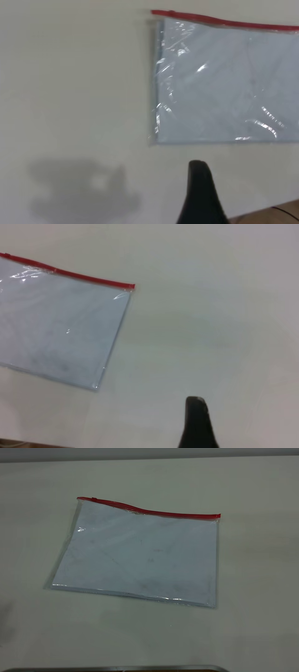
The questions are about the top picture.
How far is the red zipper seen at x=224, y=21 from me, looking through this camera? A rough figure will do. Reply in plain English. -> It's 57 centimetres away.
How far is the spot at x=180, y=143 from me, looking through this camera? A rough figure will do. Reply in plain English. -> It's 50 centimetres away.
How far is the spot at x=226, y=15 from me, looking through this camera? A rough figure will do. Reply in plain English. -> It's 58 centimetres away.
How far is the spot at x=103, y=81 from me, looking through this camera? A rough figure will do. Reply in plain English. -> It's 49 centimetres away.
